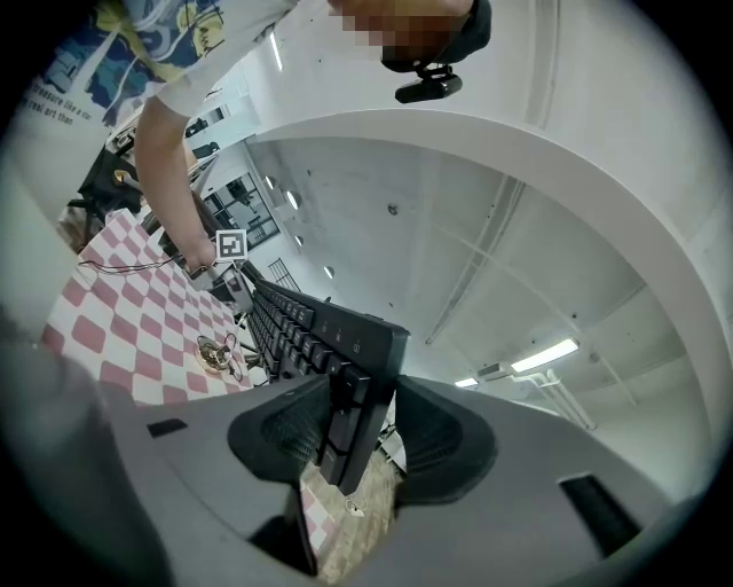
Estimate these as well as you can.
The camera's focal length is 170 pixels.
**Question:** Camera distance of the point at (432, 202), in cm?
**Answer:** 241.5 cm

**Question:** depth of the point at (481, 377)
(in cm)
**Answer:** 284.2 cm

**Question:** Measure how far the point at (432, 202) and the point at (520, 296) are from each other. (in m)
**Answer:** 1.953 m

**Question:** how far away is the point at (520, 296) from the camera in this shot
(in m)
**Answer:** 2.048 m

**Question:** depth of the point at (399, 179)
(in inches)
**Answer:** 101.2 in

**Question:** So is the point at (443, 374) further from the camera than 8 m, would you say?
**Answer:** no

